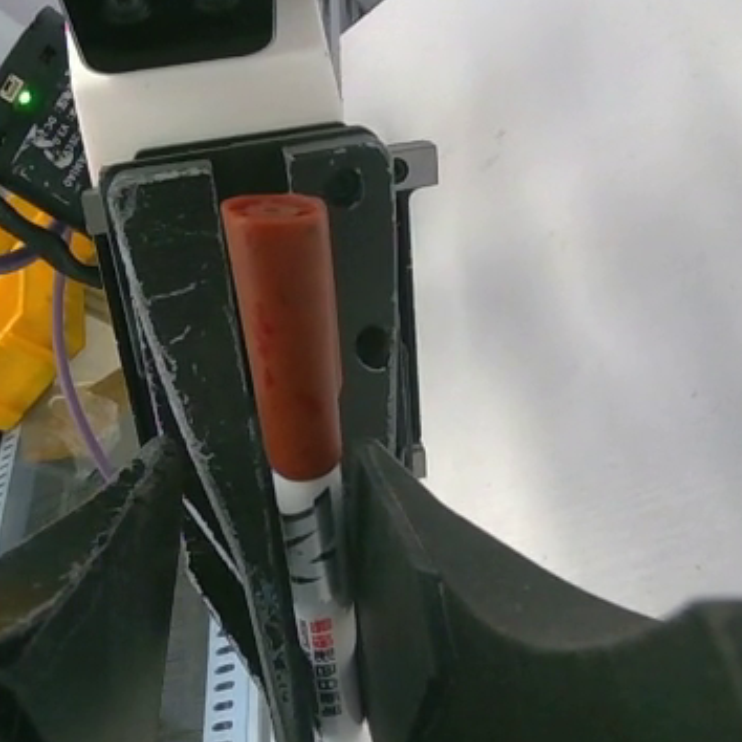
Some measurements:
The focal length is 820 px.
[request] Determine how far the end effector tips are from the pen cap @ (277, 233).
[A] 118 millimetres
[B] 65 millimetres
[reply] [B]
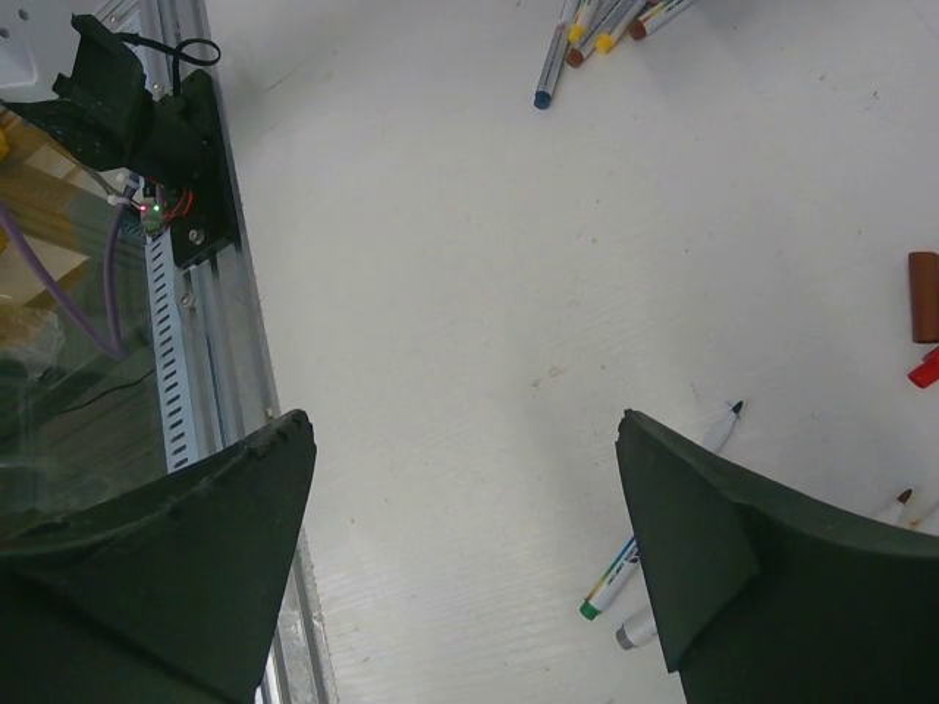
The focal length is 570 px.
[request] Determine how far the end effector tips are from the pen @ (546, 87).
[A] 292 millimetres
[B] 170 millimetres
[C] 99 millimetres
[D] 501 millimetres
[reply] [A]
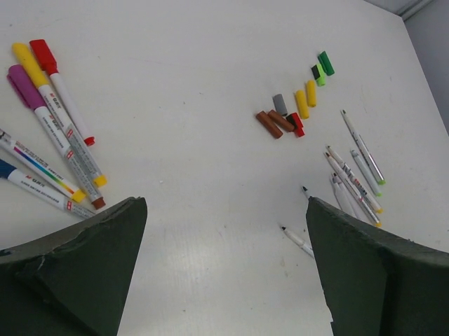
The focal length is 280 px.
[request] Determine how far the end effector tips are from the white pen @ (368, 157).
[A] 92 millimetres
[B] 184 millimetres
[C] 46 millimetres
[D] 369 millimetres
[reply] [D]
